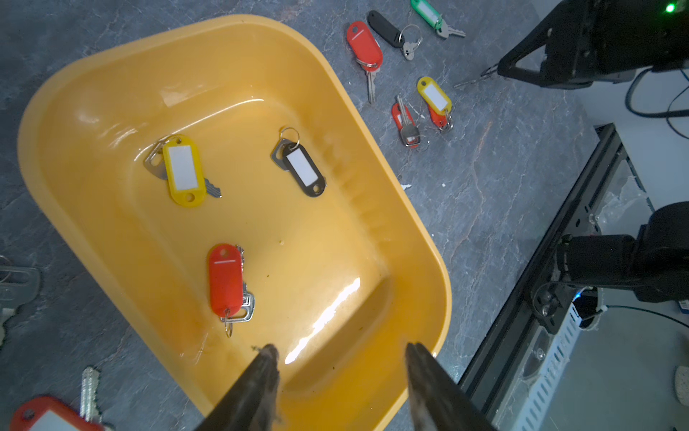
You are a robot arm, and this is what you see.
Compared with the black-tagged key seen at column 298, row 160, which side is the yellow-tagged key seen at column 185, row 180 on in the image, left or right?
=> left
Toward which side of the frame must the yellow tag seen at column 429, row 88 be moved to get to the red-tagged key seen at column 226, row 264? Say left or right.
=> left
In the image, to move the black-tagged key seen at column 298, row 160 to the yellow tag, is the direction down or up?
=> up
If the robot picked up the yellow tag and carried it to the yellow-tagged key seen at column 185, row 180, would that object end up farther from the camera or closer to it than where it started?
=> closer
To be at the red-tagged key seen at column 226, row 264, must the yellow tag go farther from the camera or closer to it?
=> closer
From what you can see on screen, is the yellow tag up or down from the yellow-tagged key seen at column 185, row 180?
=> up
The yellow-tagged key seen at column 185, row 180 is the goal: which vertical direction on screen gets the red-tagged key seen at column 226, row 264 there?
=> up
